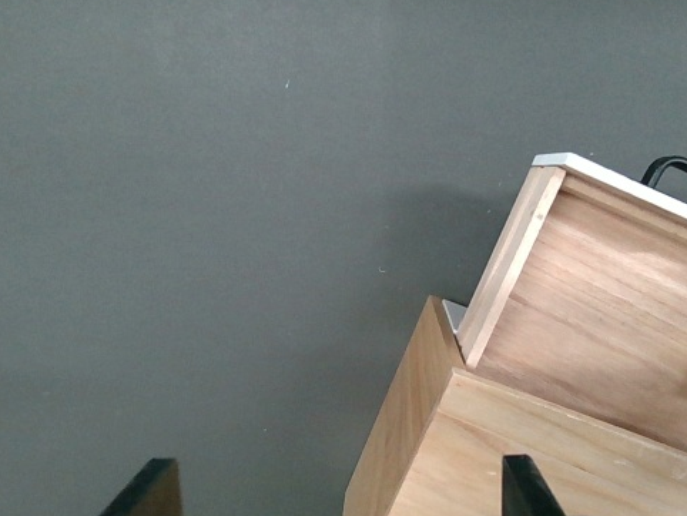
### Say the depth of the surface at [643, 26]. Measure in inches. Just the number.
19.9

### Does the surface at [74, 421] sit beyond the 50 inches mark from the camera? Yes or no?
no

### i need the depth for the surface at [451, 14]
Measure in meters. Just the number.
0.516

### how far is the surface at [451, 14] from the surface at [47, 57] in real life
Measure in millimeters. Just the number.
384

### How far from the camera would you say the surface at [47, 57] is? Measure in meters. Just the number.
0.550

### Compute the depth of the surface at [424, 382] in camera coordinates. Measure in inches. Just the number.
17.3

